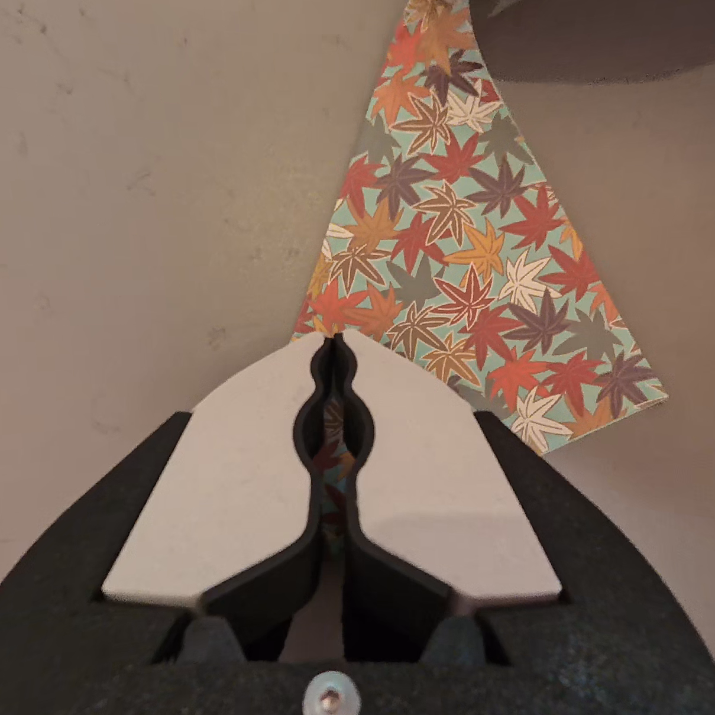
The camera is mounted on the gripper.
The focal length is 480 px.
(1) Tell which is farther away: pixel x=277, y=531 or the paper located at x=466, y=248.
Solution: the paper located at x=466, y=248
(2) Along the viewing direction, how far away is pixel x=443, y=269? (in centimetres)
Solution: 14.7 cm
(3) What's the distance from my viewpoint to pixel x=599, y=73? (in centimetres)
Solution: 14.9 cm
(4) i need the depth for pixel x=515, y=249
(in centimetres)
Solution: 14.6 cm
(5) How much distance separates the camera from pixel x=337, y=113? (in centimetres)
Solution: 15.2 cm
